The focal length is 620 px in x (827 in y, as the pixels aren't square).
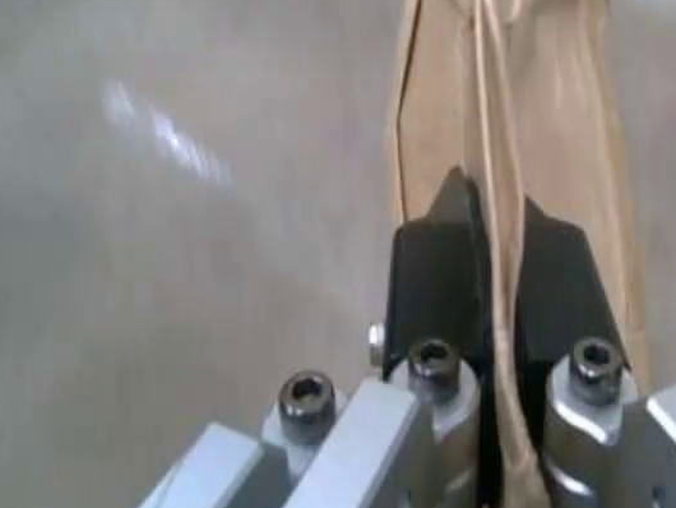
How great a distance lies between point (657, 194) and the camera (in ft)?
1.739

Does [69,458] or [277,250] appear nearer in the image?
[69,458]

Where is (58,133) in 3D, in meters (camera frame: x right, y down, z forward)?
(-0.256, -0.085, 0.613)

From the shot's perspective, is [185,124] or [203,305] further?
[185,124]

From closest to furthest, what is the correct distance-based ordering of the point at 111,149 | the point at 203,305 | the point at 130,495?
the point at 130,495 → the point at 203,305 → the point at 111,149

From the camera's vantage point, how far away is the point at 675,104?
1.959ft

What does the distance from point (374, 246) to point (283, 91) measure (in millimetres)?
191

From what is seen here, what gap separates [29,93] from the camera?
652 millimetres

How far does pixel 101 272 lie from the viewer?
516 millimetres

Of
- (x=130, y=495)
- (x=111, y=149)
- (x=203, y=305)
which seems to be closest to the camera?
(x=130, y=495)

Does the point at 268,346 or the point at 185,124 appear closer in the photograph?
the point at 268,346

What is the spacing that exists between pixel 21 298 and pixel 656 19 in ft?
2.207

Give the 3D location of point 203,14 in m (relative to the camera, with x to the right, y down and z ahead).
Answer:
(-0.149, -0.202, 0.720)

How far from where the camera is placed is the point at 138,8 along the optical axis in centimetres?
74.1

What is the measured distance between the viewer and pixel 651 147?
1.853 ft

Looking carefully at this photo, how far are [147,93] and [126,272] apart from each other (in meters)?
0.185

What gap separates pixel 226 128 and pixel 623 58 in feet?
1.382

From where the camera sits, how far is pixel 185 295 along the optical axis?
0.496m

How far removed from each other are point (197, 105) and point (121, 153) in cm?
8.0

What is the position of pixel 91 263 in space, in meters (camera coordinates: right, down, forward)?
(-0.192, 0.005, 0.523)

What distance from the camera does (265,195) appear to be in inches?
21.78

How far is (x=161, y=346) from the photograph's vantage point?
471 mm

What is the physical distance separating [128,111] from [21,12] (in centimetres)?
22.0
